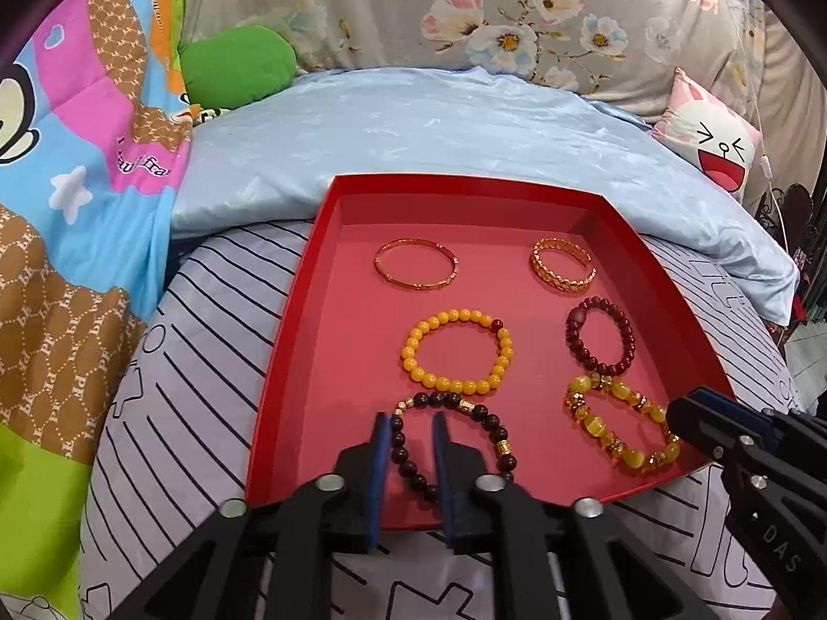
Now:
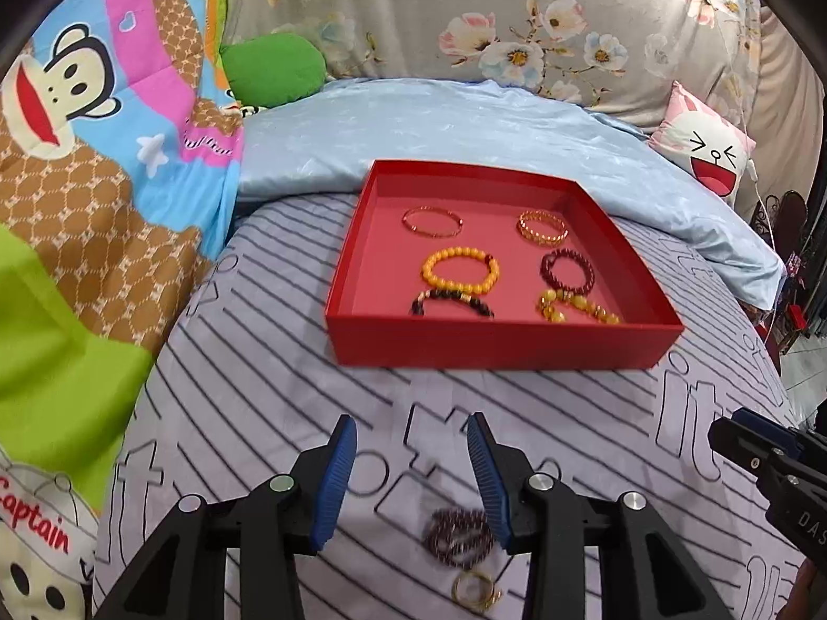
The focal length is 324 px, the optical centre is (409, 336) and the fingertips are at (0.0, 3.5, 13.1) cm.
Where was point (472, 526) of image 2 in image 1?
out of view
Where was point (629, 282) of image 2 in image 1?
[674, 340]
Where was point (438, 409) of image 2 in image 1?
[427, 590]
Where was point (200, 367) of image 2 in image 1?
[129, 499]
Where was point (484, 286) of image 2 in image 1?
[493, 381]
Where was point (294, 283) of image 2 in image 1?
[226, 378]
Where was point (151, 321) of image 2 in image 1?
[78, 425]
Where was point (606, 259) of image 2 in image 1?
[642, 305]
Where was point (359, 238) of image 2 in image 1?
[310, 300]
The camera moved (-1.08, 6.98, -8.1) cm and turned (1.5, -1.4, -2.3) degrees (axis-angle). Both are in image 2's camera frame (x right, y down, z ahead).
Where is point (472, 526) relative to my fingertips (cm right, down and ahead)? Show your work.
Same point in image 1: out of view, so can't triangulate
Depth by eye ≈ 14.4 cm
Right of the camera ≈ 3.2 cm
Down from the camera ≈ 9.7 cm
From the fingertips = (right, down, depth) − fingertips = (3.2, 9.7, 14.4) − (0.0, 3.5, 13.1) = (3.2, 6.2, 1.3) cm
Would closing now pinch that exact spot? no
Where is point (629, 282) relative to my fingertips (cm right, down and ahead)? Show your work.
Same point in image 1: (674, 340)
Lens distortion: too large to triangulate
Depth by eye ≈ 23.5 cm
Right of the camera ≈ 19.4 cm
Down from the camera ≈ -4.8 cm
From the fingertips = (right, down, depth) − fingertips = (19.4, -4.8, 23.5) − (0.0, 3.5, 13.1) = (19.4, -8.3, 10.4) cm
Would closing now pinch that exact spot? no
